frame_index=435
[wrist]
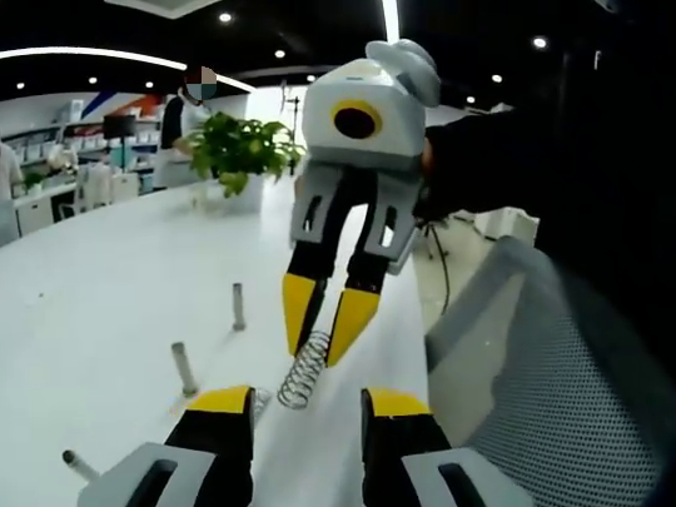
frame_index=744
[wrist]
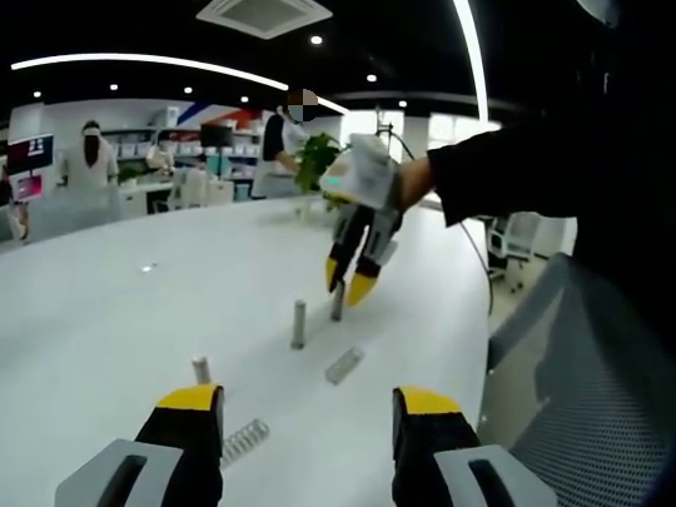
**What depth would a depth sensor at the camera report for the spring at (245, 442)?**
15.8 centimeters

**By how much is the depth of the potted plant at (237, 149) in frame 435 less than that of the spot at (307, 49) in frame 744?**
244.2 centimeters

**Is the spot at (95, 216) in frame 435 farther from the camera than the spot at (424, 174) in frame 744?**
Yes

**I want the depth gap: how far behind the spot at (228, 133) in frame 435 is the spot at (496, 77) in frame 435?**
237.0 centimeters

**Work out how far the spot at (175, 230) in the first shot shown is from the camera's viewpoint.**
60.6 centimeters

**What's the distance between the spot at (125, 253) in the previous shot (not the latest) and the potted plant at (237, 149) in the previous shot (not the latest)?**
45.1 centimeters

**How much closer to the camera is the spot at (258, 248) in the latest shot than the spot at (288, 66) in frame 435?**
339.4 centimeters

